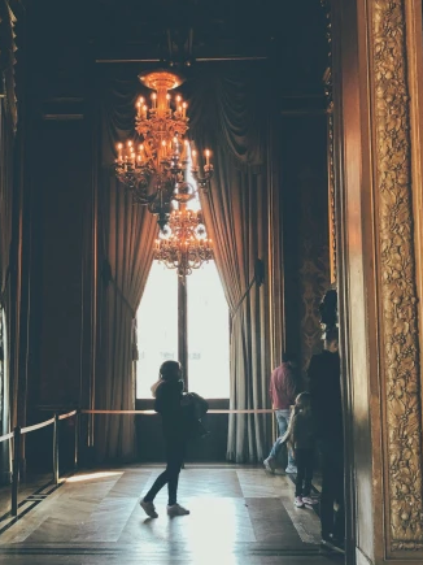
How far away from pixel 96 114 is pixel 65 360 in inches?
126

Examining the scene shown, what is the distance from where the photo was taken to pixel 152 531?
17.4ft

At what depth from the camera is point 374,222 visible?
330cm

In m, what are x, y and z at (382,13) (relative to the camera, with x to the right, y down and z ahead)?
(0.80, -1.26, 3.37)

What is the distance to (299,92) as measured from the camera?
924cm

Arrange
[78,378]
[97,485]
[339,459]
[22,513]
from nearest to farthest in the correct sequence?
[339,459]
[22,513]
[97,485]
[78,378]

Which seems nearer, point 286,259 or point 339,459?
point 339,459

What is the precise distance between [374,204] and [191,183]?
646 cm

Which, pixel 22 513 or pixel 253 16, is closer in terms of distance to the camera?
pixel 22 513

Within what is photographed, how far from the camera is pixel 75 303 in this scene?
29.8 feet

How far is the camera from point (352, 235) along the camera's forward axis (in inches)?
144

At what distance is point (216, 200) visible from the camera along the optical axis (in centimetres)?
939

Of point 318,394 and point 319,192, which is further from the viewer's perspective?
point 319,192

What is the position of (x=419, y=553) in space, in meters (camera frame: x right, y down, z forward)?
(0.89, 1.17, 3.16)

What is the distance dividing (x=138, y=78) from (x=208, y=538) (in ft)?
19.5

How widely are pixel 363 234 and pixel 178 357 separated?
6540mm

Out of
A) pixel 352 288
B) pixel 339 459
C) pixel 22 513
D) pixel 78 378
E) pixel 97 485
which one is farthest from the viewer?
pixel 78 378

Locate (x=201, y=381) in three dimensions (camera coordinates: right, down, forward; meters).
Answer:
(-0.13, 1.32, 9.67)

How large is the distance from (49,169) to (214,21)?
283 cm

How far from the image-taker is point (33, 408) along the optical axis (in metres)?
8.77

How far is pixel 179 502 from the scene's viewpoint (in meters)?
6.59

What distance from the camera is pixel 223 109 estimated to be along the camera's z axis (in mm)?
9205

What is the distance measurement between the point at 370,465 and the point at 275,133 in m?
6.56
